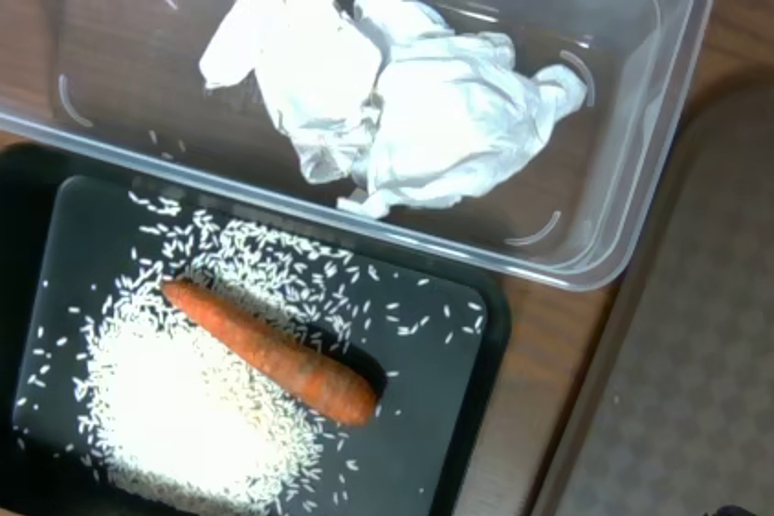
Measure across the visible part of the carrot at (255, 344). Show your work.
Physical size ≈ 12.9 cm
Edge pixels: (164, 293), (373, 412)
Size in pixels = sqrt((373 - 164)^2 + (412 - 293)^2) = 241 px
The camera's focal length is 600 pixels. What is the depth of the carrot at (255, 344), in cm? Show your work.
Depth = focal length * physical size / size in pixels = 600 * 12.9 / 241 = 32.1 cm
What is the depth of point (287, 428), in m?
0.330
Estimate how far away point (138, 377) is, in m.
0.336
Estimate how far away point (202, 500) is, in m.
0.339
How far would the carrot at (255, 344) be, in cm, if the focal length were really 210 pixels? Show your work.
Depth = focal length * physical size / size in pixels = 210 * 12.9 / 241 = 11.2 cm
